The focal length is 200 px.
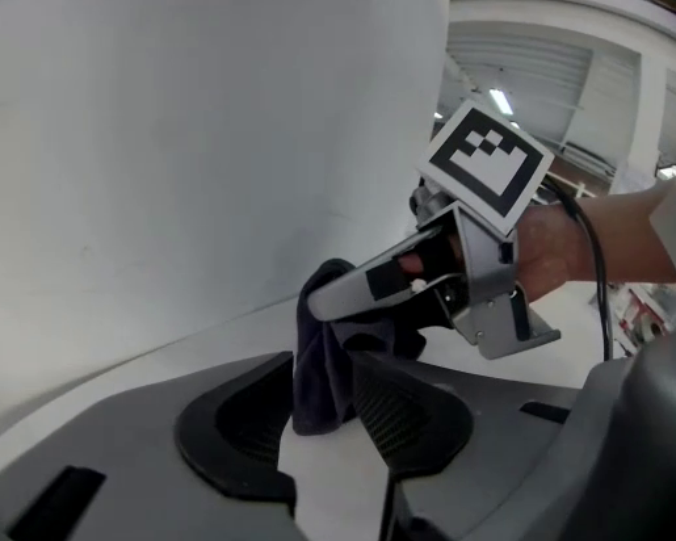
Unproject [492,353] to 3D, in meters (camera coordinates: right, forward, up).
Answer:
(0.112, 0.122, -0.061)

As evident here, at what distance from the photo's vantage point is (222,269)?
16.4cm

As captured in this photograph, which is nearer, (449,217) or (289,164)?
(449,217)

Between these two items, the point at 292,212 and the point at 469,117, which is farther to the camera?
the point at 292,212

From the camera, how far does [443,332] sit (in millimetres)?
237

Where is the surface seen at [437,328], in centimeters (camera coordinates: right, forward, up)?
(12.8, 24.1, -7.5)

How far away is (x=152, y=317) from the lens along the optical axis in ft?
0.444

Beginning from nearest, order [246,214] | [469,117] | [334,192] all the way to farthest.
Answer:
[469,117], [246,214], [334,192]

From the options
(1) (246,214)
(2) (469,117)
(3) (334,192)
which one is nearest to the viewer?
(2) (469,117)

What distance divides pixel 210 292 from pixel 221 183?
10.2cm

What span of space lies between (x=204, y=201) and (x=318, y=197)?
0.352 ft

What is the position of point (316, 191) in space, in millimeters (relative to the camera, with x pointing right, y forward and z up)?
(-20, 185, 78)

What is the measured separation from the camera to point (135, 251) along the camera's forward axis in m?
0.104

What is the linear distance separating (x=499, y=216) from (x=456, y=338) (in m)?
0.195

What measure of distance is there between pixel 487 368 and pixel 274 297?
0.885 ft

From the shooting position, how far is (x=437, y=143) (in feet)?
0.327

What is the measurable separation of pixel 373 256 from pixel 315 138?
20.5cm

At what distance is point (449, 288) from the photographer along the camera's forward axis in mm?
135

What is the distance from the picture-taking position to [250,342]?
0.184m

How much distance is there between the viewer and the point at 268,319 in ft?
0.687

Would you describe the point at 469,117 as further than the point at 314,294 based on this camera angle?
No

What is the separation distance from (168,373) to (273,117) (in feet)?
0.781

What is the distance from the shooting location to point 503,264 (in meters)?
0.096
